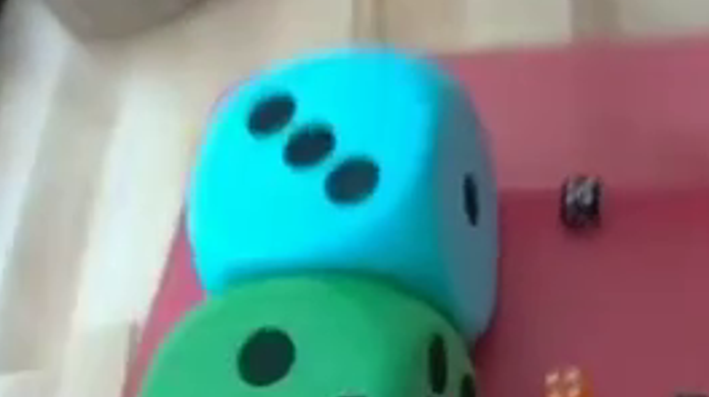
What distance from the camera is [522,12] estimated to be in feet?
1.233

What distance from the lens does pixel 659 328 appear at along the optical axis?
0.275m

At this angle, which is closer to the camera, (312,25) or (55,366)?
(55,366)

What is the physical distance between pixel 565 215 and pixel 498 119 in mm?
60

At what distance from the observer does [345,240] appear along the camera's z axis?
239 mm

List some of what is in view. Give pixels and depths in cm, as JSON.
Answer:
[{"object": "green die", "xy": [345, 355], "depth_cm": 22.0}, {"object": "teal die", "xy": [345, 189], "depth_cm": 24.9}]

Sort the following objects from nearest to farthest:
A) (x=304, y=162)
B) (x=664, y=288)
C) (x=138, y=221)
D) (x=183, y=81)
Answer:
1. (x=304, y=162)
2. (x=664, y=288)
3. (x=138, y=221)
4. (x=183, y=81)

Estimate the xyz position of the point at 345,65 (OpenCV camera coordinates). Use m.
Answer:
(-0.002, -0.041, 0.277)

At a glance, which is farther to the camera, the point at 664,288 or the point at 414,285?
the point at 664,288

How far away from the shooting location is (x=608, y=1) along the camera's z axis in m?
0.362

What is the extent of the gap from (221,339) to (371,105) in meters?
0.082

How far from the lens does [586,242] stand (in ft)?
0.992

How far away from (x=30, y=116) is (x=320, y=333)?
0.948 feet

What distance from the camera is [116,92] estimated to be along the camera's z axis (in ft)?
1.459

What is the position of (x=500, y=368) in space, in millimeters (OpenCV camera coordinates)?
(50, 58, 289)

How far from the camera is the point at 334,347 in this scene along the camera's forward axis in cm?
22.3

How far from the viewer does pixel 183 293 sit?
36.0 centimetres

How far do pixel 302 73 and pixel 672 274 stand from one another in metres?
0.139
